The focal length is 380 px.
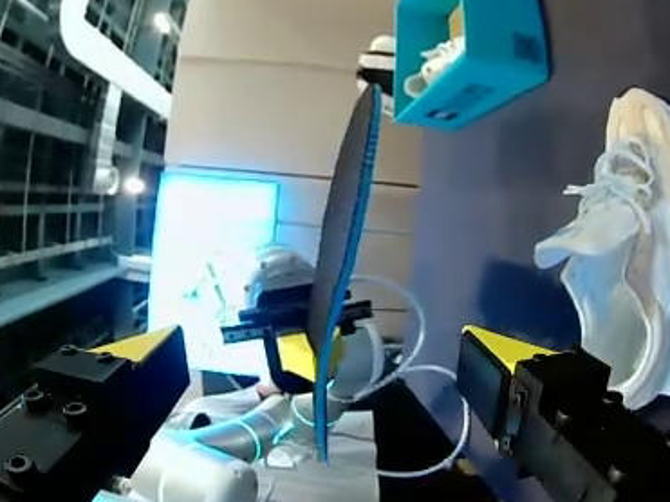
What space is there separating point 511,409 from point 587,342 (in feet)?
0.87

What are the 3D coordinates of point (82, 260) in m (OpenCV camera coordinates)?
(-4.614, 0.344, 5.890)

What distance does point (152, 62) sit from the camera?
17.985ft

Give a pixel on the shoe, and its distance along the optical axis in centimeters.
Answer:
(632, 241), 21.1 centimeters

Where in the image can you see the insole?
(344,228)

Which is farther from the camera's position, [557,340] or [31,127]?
[31,127]

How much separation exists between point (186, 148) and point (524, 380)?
2201 mm

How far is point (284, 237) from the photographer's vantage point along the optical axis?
82.65 inches

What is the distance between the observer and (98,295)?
5904 millimetres

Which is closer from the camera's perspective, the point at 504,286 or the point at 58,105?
the point at 504,286

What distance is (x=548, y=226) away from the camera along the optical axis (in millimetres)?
461

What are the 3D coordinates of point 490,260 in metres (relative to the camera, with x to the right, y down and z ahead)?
(0.268, 0.023, 0.621)

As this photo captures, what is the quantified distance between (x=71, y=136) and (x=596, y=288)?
6886mm

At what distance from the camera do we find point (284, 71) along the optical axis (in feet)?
6.49

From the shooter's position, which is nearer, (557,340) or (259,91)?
(557,340)

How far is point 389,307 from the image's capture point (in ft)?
7.40

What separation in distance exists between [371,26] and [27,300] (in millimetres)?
5528

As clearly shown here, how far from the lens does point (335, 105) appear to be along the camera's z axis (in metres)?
2.04

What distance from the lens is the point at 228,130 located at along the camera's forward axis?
2.00 metres
